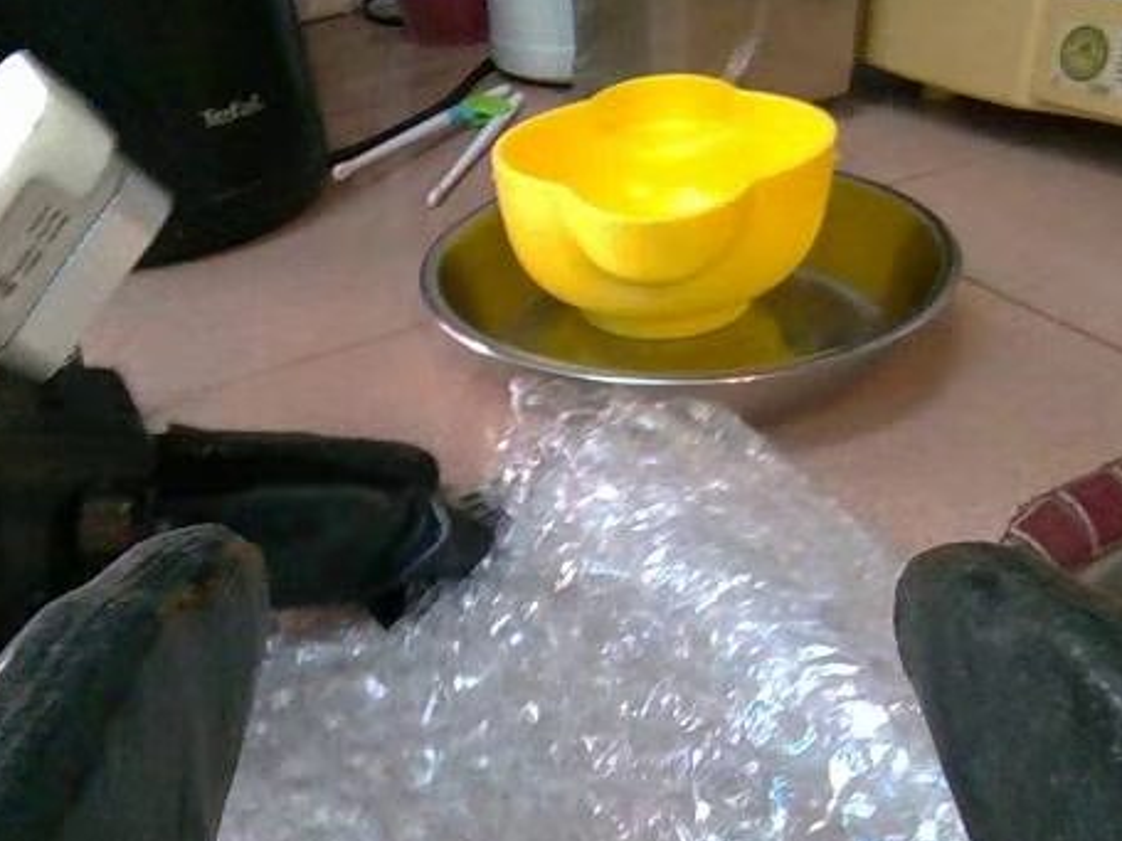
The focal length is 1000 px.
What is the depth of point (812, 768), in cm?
14.7
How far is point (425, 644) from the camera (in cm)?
19.6
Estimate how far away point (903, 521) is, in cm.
25.0
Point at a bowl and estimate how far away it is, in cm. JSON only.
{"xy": [662, 220], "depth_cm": 26.6}
